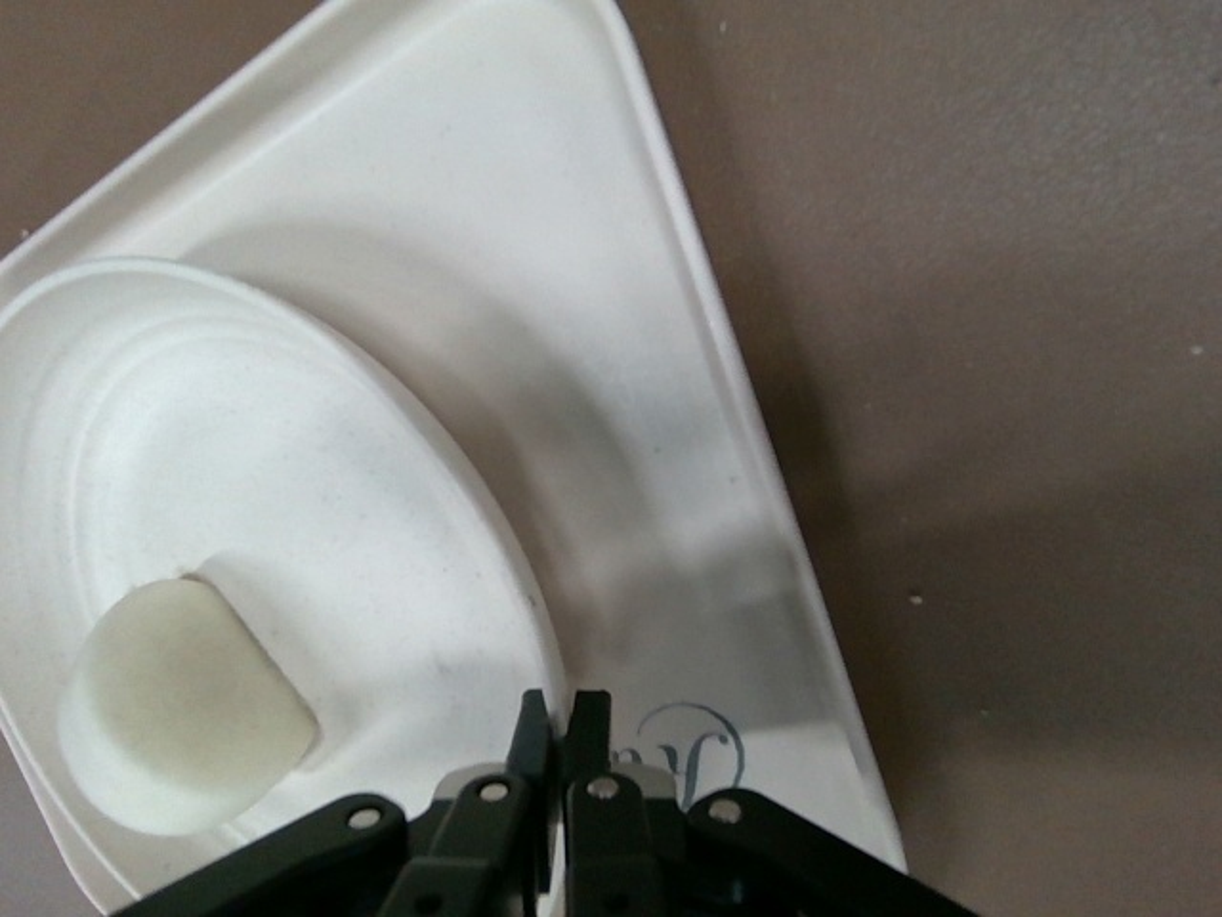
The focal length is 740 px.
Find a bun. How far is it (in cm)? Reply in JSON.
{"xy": [182, 709], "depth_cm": 18.5}
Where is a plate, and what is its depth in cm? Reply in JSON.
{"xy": [134, 316], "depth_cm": 17.5}
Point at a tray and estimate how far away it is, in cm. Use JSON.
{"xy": [575, 268], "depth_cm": 14.2}
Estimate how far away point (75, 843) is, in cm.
23.4
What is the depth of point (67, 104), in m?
0.192
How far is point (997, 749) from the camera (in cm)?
13.7
